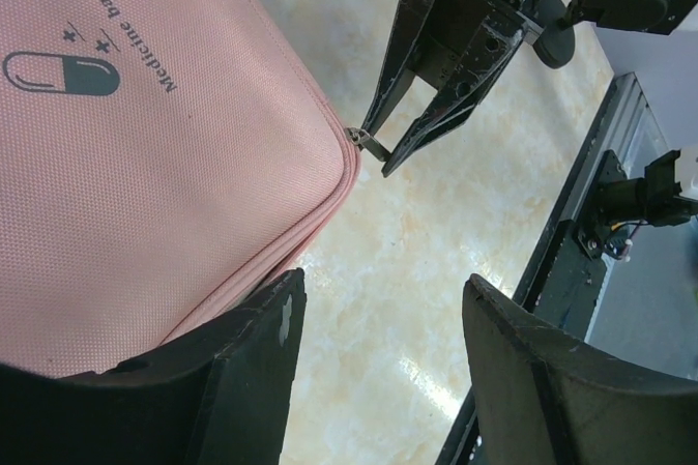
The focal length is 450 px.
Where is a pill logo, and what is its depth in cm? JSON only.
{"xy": [41, 73], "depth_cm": 19.2}
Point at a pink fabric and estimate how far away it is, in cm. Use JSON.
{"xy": [136, 189], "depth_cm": 21.1}
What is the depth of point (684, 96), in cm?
82.2
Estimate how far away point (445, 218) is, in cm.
47.9
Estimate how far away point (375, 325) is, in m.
0.41
